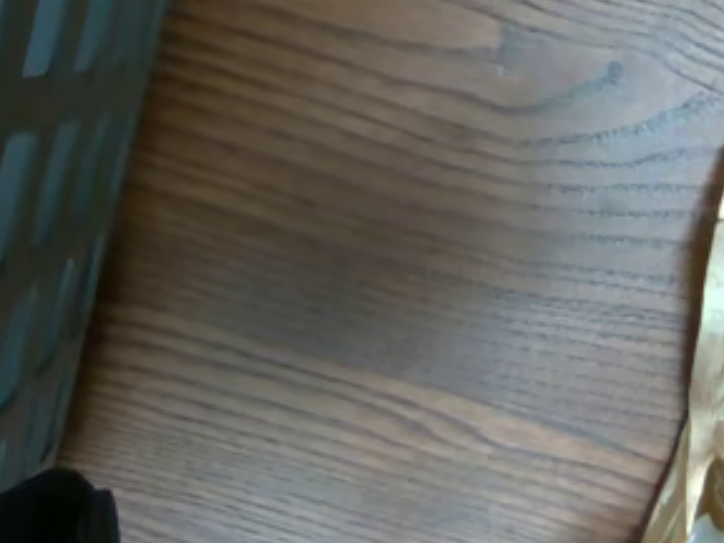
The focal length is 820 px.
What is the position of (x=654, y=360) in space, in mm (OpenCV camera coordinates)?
(100, 31, 268)

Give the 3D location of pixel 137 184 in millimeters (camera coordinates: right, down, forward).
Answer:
(-70, -28, 273)

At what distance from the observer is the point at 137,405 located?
11.45 inches

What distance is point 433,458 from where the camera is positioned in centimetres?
28.5

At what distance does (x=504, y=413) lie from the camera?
0.278 meters

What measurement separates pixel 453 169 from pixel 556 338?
0.219ft

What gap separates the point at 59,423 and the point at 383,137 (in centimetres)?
13.8

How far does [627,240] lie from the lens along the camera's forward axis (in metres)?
0.260

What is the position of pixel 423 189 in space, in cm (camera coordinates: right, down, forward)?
(2.1, -2.6, 26.4)

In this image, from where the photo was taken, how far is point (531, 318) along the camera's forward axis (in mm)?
270

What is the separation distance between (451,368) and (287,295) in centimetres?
5.9

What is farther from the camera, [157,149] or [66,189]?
[157,149]

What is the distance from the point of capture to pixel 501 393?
0.909 ft

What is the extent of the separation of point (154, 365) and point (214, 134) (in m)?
0.080

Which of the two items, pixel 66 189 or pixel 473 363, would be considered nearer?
pixel 66 189

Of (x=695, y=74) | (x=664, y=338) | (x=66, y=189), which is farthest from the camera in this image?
(x=664, y=338)

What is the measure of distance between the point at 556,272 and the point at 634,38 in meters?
0.079

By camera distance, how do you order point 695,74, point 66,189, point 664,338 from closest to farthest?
point 66,189 → point 695,74 → point 664,338

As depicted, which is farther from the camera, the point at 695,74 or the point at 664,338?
the point at 664,338

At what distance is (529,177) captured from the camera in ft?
0.849

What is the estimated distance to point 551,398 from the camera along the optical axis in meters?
0.275

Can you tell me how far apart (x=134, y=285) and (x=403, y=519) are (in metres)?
0.121

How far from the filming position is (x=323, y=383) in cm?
28.2
